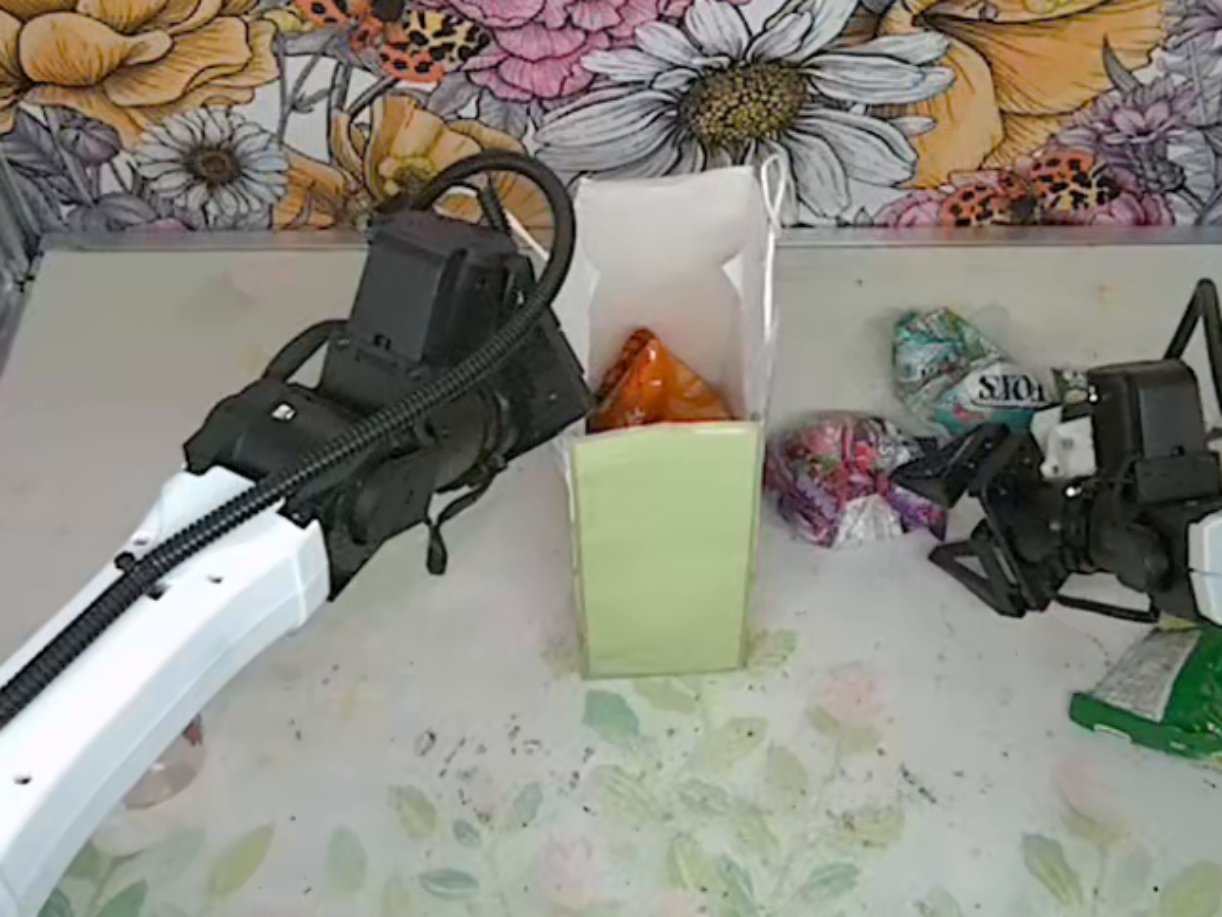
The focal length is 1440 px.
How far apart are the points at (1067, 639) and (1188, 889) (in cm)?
17.9
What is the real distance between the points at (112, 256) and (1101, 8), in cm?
84.6
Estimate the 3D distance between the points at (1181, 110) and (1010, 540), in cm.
47.6
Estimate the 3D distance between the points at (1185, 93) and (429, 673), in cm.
75.2
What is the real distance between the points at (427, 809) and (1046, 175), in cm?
73.9
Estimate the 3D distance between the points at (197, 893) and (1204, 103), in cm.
95.6
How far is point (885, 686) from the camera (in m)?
0.974
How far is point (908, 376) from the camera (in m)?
1.103
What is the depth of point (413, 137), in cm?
120.3
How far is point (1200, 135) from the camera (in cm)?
120.4
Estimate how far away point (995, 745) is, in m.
0.946
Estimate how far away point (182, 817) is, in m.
0.914
